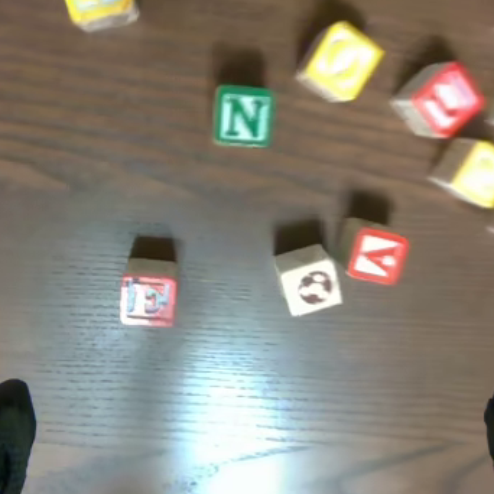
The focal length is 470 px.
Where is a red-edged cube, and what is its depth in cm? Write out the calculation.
Pixel: (436, 103)
Edges: (416, 75), (461, 125)
Size in pixels = √((461 - 416)² + (125 - 75)²) = 67 px
Real size ≈ 3.8 cm
Depth = focal length · real size / size in pixels = 470 · 3.8 / 67 = 26.7 cm
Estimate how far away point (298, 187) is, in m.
0.29
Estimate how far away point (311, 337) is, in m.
0.32
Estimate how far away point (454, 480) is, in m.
0.37
